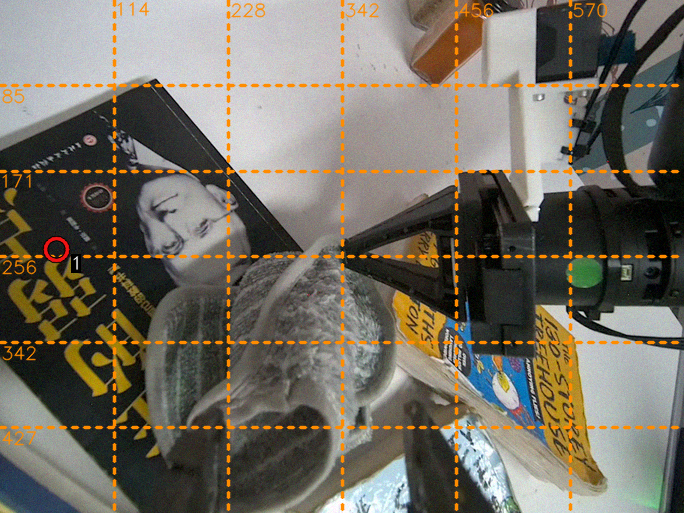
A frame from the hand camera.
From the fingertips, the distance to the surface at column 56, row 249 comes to 6.2 inches.
